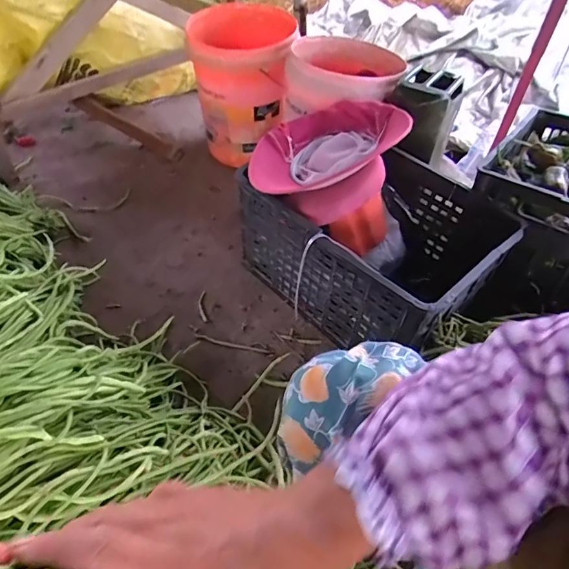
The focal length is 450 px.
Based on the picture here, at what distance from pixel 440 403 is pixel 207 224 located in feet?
3.376

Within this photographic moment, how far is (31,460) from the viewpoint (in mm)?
601

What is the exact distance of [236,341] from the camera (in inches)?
37.98

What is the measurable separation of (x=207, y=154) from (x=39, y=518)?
44.63 inches

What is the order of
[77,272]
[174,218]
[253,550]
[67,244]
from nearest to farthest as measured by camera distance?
[253,550], [77,272], [67,244], [174,218]

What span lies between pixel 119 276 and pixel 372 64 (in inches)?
37.52

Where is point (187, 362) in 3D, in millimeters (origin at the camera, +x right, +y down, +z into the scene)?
(-198, 160, 915)

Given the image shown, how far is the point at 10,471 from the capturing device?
594 millimetres

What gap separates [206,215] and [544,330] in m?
1.053

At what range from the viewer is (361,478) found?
23.2cm

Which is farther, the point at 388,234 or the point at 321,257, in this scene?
the point at 388,234

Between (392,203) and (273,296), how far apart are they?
0.346 m

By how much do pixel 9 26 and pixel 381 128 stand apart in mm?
1029

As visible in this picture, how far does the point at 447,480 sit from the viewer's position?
0.240 m

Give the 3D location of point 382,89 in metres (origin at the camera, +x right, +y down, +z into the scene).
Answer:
(0.237, -0.472, 1.083)

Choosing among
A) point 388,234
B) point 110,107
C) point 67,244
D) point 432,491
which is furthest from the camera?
point 110,107

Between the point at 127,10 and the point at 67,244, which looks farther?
the point at 127,10

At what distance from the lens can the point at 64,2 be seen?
1.162 metres

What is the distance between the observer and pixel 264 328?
995 mm

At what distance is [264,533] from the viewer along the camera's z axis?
0.717 ft

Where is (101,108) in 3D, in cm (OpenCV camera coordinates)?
(-59.4, -56.9, 144.9)

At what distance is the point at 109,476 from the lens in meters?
0.623
